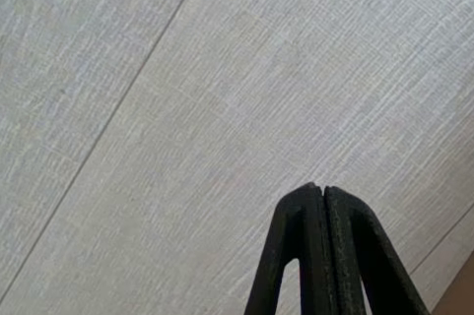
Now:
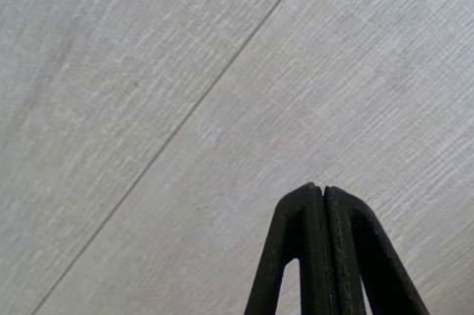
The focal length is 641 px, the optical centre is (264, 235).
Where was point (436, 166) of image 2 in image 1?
[340, 142]
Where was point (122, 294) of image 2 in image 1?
[73, 287]
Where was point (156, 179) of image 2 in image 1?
[90, 176]
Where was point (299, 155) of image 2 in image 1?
[216, 141]
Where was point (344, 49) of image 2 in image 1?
[242, 43]
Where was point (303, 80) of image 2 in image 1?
[209, 74]
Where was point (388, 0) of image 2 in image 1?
out of view
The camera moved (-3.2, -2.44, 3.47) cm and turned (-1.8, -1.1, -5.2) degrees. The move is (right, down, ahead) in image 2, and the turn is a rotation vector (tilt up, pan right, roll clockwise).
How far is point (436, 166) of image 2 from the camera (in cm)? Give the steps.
In image 1: (340, 142)
Lens distortion: small
With the camera's turn undone = (340, 142) rotated by (1.8, 1.1, 5.2) degrees = (362, 129)
Shift in x = 362 − 436 = -74 px
Pixels from centre = 362 − 264 = 98 px
Depth = (focal length × move right − pixels from centre × move ahead) ÷ shift = (641 × (-3.2) − 98 × 3.47) ÷ (-74) = (-2051.2 − 340.06) ÷ (-74) = -2391.26 ÷ (-74) = 32.3 cm
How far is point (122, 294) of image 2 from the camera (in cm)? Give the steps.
In image 1: (73, 287)
Lens distortion: small
With the camera's turn undone = (73, 287) rotated by (1.8, 1.1, 5.2) degrees = (84, 250)
Shift in y = 250 − 294 = -44 px
Pixels from centre = 250 − 235 = 15 px
Depth = (focal length × move down − pixels from centre × move ahead) ÷ shift = (641 × (-2.44) − 15 × 3.47) ÷ (-44) = (-1564.04 − 52.05) ÷ (-44) = -1616.09 ÷ (-44) = 36.7 cm
